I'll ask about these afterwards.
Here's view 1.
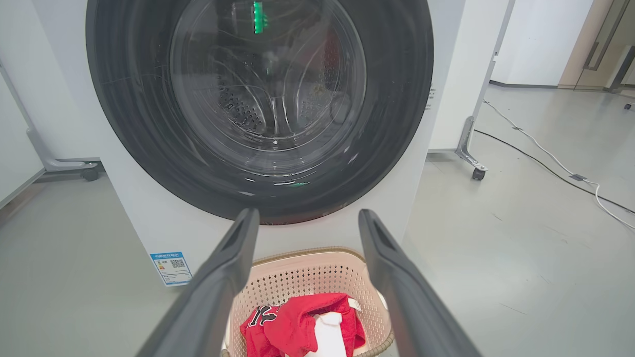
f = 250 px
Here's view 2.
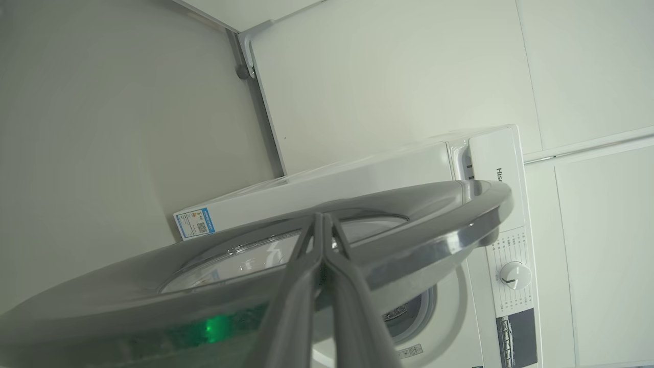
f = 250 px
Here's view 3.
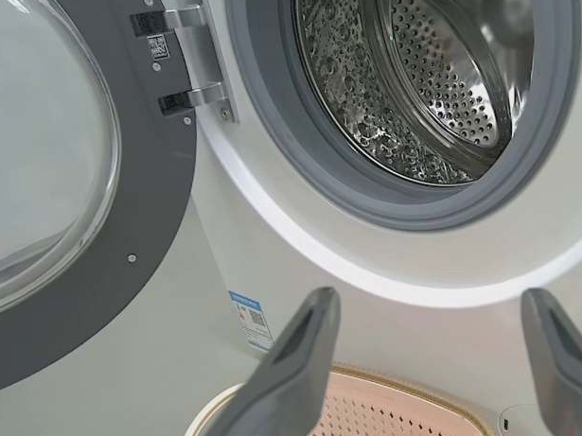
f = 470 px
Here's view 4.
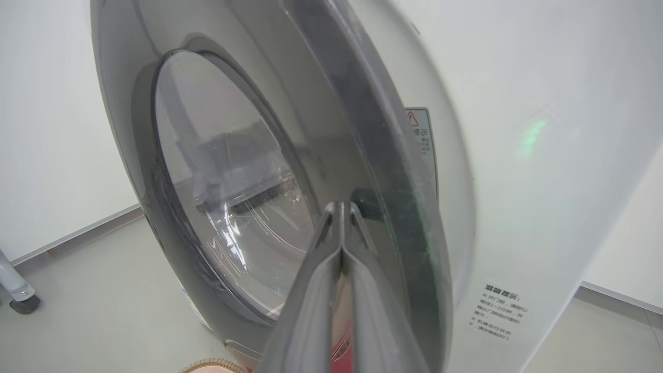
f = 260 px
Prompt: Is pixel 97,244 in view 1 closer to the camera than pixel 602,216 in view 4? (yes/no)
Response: No.

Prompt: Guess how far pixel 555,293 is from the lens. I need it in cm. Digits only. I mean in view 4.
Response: 14.2

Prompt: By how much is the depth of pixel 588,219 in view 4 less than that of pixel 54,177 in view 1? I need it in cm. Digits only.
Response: 82.2

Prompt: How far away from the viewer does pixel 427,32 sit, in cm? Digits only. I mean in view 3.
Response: 68.8

